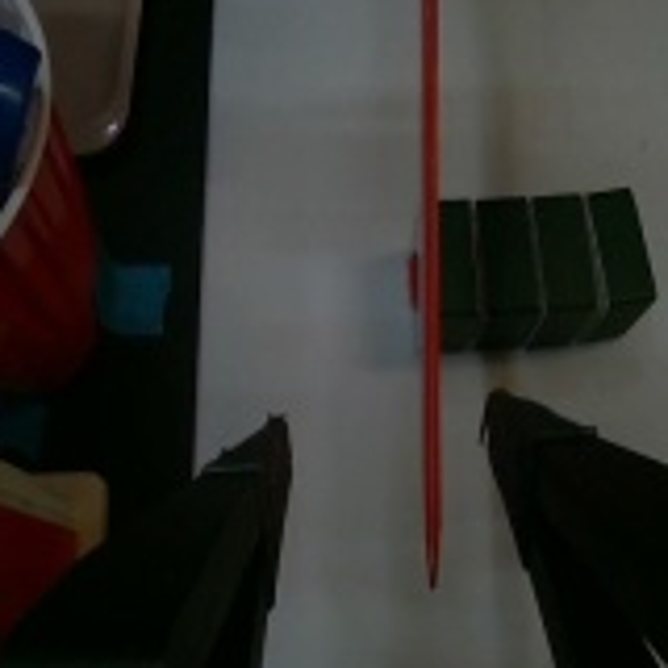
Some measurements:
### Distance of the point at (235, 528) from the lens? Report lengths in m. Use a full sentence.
From the viewpoint of this photo, the point at (235, 528) is 0.101 metres away.

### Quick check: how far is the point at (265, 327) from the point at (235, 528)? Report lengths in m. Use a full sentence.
In the real scene, the point at (265, 327) and the point at (235, 528) are separated by 0.182 metres, point to point.

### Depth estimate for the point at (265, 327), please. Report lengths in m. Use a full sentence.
The camera is separated from the point at (265, 327) by 0.281 metres.

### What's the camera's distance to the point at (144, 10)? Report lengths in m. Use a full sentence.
The camera is separated from the point at (144, 10) by 0.333 metres.

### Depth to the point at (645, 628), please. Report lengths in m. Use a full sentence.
Looking through the camera, the point at (645, 628) is about 0.081 metres away.

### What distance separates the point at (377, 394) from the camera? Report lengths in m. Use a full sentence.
In this image, the depth of the point at (377, 394) is roughly 0.272 metres.

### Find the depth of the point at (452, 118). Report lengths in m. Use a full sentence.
Relative to the camera, the point at (452, 118) sits at a depth of 0.306 metres.

